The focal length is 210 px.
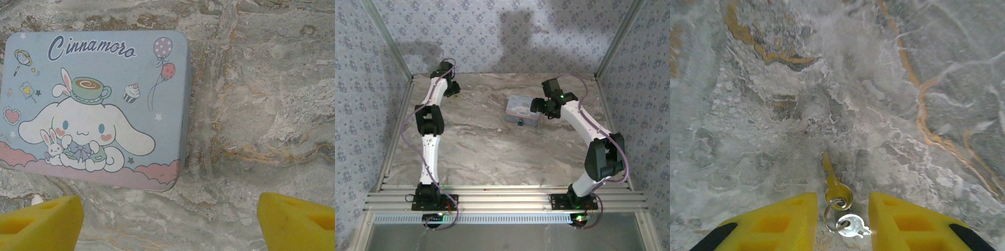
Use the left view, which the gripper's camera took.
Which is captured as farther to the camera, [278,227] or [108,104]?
[108,104]

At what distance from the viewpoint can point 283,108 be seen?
0.21 metres

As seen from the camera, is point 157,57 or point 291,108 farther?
point 291,108

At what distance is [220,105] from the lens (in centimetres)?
22.8

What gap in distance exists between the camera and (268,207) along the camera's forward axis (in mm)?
85

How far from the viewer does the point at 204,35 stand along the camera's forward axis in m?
0.23

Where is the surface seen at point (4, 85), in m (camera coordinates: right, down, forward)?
(-0.153, -0.038, 0.194)

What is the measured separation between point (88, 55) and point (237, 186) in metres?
0.20

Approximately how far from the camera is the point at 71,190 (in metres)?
0.26

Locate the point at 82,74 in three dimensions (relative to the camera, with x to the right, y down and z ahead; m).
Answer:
(-0.073, -0.044, 0.178)

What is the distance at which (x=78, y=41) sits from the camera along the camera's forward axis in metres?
0.18

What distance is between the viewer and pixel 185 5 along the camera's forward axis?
240 millimetres

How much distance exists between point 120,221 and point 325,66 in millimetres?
280

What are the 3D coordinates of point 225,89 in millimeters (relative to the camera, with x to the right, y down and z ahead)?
(63, -40, 228)

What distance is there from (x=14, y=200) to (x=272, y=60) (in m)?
0.36

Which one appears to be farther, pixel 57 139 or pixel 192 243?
pixel 192 243

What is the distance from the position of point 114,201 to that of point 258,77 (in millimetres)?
217

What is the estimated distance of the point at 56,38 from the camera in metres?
0.18

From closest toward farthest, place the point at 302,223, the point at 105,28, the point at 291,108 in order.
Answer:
the point at 302,223, the point at 291,108, the point at 105,28

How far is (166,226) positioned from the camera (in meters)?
0.23

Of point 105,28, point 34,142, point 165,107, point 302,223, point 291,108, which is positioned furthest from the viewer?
point 105,28

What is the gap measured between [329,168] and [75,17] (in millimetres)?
341

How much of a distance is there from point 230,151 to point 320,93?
0.11 meters
